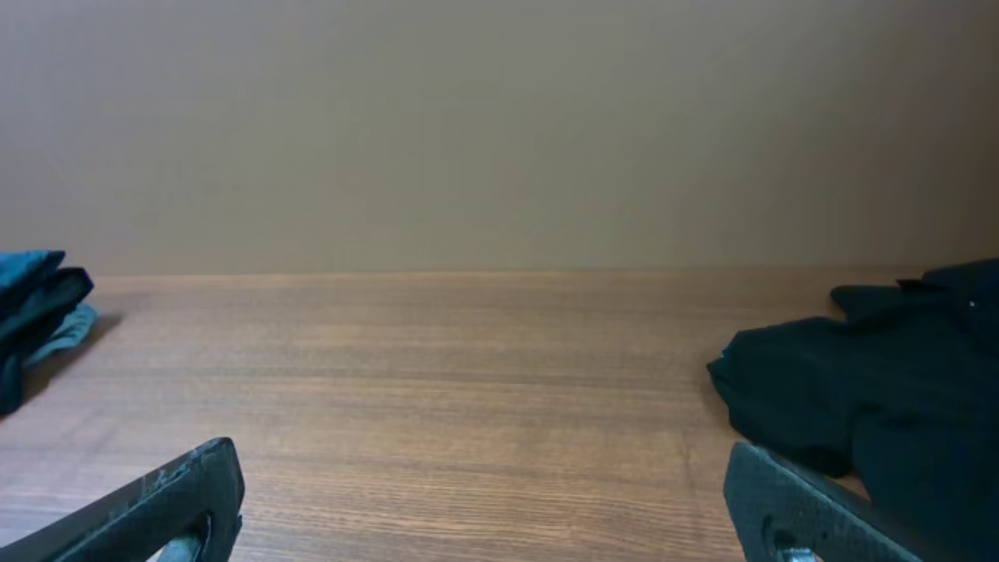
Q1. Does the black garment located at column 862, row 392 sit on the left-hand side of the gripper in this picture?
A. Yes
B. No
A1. B.

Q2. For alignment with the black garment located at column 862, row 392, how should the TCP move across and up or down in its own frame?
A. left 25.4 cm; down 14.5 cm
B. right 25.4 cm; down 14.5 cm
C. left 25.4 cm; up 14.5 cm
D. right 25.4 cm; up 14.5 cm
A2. B.

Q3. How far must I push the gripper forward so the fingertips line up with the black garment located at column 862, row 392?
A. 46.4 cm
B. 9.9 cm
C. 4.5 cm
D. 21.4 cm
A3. D.

